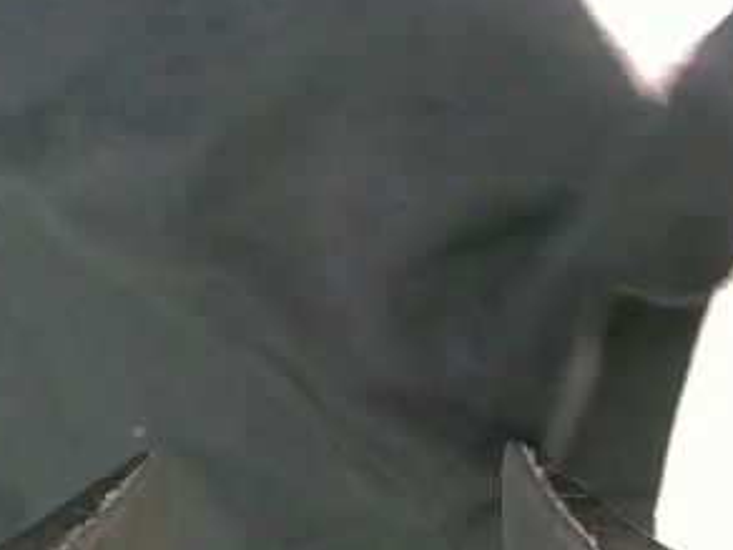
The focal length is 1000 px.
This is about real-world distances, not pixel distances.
How far is the spot at pixel column 13, row 322 from the spot at pixel column 347, row 317? Roughly is fine. Answer: 9 cm
Kindly provide the distance between the spot at pixel column 23, row 290 and the spot at pixel column 179, row 182. Roughly is fine. Answer: 6 cm
For the spot at pixel column 347, row 317 and the spot at pixel column 13, row 322, whose distance to the camera is larger? Answer: the spot at pixel column 13, row 322
Work out how far the spot at pixel column 23, row 290 is from the camera's viewpoint. Roughly is fine. Answer: 24 cm
Quick one: depth of the spot at pixel column 179, row 182? Roughly is fine. Answer: 21 cm
